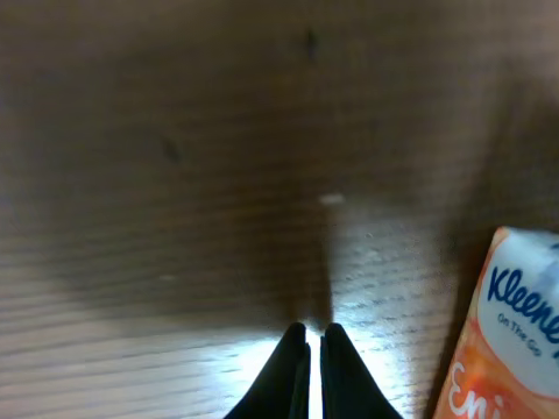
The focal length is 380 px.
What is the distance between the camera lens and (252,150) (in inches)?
3.44

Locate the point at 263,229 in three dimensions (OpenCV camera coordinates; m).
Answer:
(-0.004, 0.005, 0.093)

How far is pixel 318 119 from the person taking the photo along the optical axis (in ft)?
0.280

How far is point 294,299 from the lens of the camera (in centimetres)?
9.9

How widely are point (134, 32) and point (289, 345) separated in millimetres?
73

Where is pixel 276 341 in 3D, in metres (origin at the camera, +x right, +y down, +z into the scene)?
(-0.001, 0.036, 0.102)

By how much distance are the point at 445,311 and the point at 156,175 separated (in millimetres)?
83

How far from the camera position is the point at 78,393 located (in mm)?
106

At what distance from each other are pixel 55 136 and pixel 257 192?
0.046 m

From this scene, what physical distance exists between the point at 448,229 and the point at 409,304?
2.3 centimetres

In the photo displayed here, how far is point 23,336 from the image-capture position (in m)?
0.101

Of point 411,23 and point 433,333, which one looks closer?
point 411,23

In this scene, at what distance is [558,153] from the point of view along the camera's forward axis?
0.288ft

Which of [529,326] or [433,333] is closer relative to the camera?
[529,326]

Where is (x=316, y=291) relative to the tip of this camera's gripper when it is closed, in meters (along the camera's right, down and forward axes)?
(0.002, -0.012, 0.003)

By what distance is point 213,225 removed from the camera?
0.093 meters

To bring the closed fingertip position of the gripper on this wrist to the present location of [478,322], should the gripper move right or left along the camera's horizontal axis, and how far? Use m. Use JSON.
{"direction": "right", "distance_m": 0.043}

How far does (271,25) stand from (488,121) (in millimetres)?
54

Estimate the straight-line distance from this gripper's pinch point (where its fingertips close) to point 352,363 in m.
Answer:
0.026

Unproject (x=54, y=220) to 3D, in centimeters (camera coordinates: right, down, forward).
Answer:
(-5.2, 0.3, 9.2)

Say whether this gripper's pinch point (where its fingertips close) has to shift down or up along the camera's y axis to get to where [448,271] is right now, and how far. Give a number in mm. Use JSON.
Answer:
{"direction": "up", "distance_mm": 17}

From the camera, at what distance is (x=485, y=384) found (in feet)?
0.279

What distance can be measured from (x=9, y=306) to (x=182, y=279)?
43mm

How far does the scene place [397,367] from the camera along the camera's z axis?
4.15 inches
